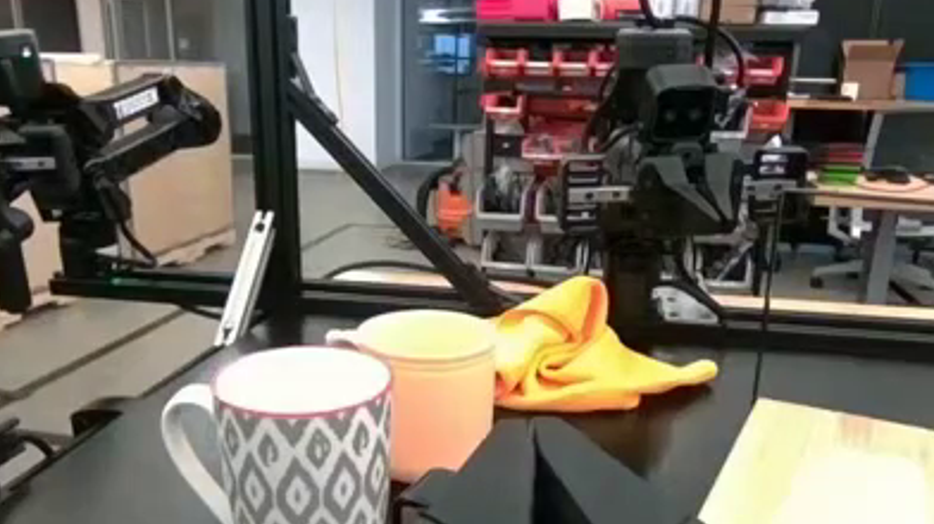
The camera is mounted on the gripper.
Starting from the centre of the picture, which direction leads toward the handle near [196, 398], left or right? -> left
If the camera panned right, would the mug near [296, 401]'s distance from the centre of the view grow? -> yes
